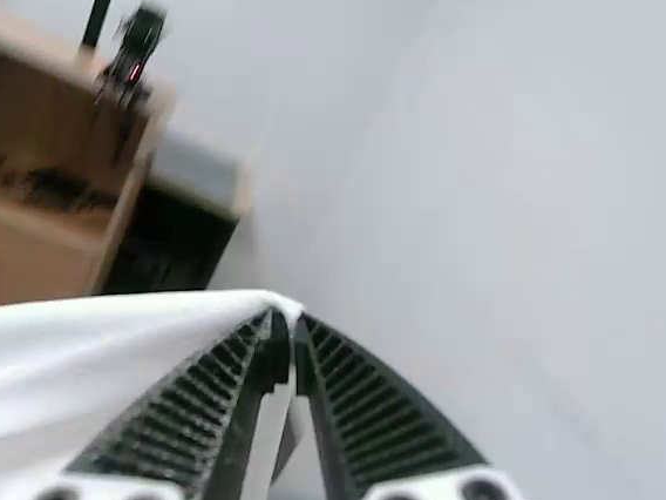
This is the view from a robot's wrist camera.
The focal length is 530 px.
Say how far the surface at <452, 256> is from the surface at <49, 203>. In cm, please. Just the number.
89.8
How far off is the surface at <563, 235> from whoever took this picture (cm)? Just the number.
57.5
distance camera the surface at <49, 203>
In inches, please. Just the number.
45.9
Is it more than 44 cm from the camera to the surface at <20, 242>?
yes
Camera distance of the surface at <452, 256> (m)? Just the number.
0.768
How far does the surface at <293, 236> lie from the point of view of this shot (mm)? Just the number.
1499
